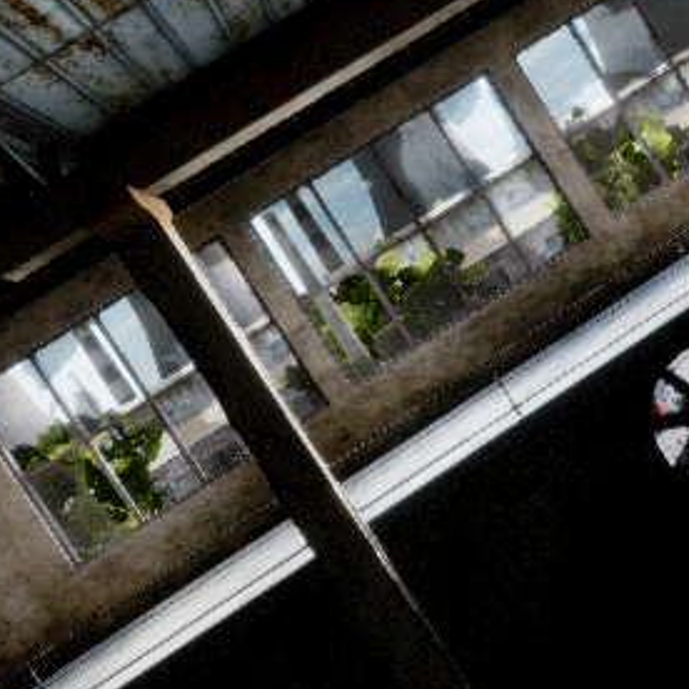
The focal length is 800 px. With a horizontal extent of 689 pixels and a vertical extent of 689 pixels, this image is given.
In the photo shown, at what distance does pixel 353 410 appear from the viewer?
34.4 ft

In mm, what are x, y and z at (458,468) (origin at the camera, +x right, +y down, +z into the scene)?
(1183, 1205, 7977)

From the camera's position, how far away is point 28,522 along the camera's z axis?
423 inches

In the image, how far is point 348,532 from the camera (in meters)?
7.48

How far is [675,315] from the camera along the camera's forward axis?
25.6 feet

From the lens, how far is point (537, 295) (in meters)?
10.3

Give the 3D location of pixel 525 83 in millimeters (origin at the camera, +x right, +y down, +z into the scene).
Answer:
(2435, -3469, 10110)

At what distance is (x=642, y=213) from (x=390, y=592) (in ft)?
19.6

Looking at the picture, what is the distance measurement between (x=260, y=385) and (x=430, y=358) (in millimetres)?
3540

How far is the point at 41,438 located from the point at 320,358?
20.8 metres

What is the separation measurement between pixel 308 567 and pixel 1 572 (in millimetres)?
4729

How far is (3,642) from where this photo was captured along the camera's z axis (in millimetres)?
10853

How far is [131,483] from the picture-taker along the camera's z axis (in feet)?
81.4

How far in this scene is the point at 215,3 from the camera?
8799 millimetres

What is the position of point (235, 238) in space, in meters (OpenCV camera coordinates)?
(-1.31, -1.39, 10.39)

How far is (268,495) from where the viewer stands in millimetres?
10609
